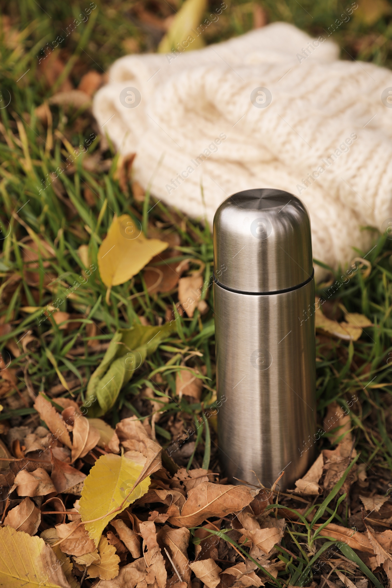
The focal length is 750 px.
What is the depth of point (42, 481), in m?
0.550
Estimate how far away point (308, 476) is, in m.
0.573
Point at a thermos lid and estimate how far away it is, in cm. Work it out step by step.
Location: (263, 242)
Edges: (261, 188), (263, 293)
Apparent size = √((263 − 261)² + (293 − 188)²) = 105 px
Real size ≈ 7.0 cm
Depth = focal length × real size ÷ apparent size = 750 × 7.0 ÷ 105 = 50.0 cm
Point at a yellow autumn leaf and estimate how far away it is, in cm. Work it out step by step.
Location: (109, 491)
Edges: (87, 530), (129, 459)
Apparent size = √((129 − 87)² + (530 − 459)²) = 82 px
Real size ≈ 5.7 cm
Depth = focal length × real size ÷ apparent size = 750 × 5.7 ÷ 82 = 52.1 cm
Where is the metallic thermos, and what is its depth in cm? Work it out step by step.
Location: (265, 337)
Edges: (263, 189), (267, 485)
Apparent size = √((267 − 263)² + (485 − 189)²) = 296 px
Real size ≈ 20.9 cm
Depth = focal length × real size ÷ apparent size = 750 × 20.9 ÷ 296 = 53.0 cm
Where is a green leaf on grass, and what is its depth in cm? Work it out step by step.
Location: (122, 364)
Edges: (88, 415), (173, 321)
Apparent size = √((173 − 88)² + (415 − 321)²) = 127 px
Real size ≈ 10.5 cm
Depth = focal length × real size ÷ apparent size = 750 × 10.5 ÷ 127 = 62.0 cm
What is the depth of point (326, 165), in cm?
67.5
